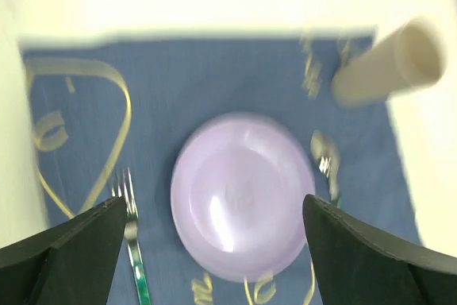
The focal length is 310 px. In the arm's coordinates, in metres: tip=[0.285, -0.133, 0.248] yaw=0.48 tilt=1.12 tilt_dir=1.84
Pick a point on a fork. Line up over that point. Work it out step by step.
Fork: pixel (123, 187)
Going straight down, the gripper lands at: (139, 217)
Offset right in the picture ≈ -0.020 m
Offset up in the picture ≈ 0.034 m
Picture right, in the arm's axes = (cos(yaw), sin(yaw)) = (cos(0.48), sin(0.48)) = (0.887, 0.462)
Picture up, in the arm's axes = (-sin(yaw), cos(yaw)) = (-0.462, 0.887)
Move = offset right × picture right + offset up × picture up = -0.020 × (0.887, 0.462) + 0.034 × (-0.462, 0.887) = (-0.033, 0.021) m
New position = tip + move = (0.285, -0.133) + (-0.033, 0.021) = (0.252, -0.112) m
Distance to move = √((-0.033)² + 0.021²) = 0.039 m
Lined up before moving (within 0.02 m)? 0.039 ≥ 0.02, so no
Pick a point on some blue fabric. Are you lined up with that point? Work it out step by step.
Blue fabric: pixel (185, 83)
Going straight down, the gripper lands at: (139, 217)
Offset right in the picture ≈ 0.049 m
Offset up in the picture ≈ 0.170 m
Picture right, in the arm's axes = (cos(yaw), sin(yaw)) = (cos(0.48), sin(0.48)) = (0.887, 0.462)
Picture up, in the arm's axes = (-sin(yaw), cos(yaw)) = (-0.462, 0.887)
Move = offset right × picture right + offset up × picture up = 0.049 × (0.887, 0.462) + 0.170 × (-0.462, 0.887) = (-0.035, 0.173) m
New position = tip + move = (0.285, -0.133) + (-0.035, 0.173) = (0.250, 0.040) m
Distance to move = √((-0.035)² + 0.173²) = 0.177 m
Lined up (within 0.02 m)? 0.177 ≥ 0.02, so no
